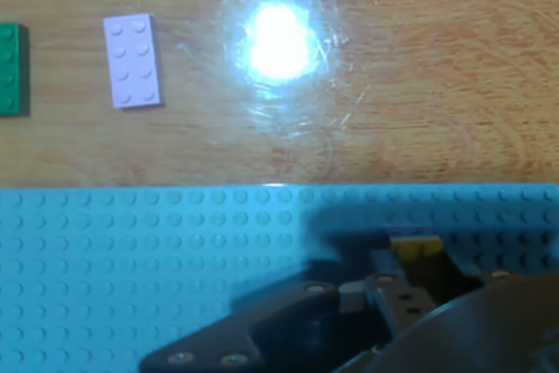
[request] How long is the purple block in actual size? Roughly is fine.
[reply] I'd say 0.03 meters.
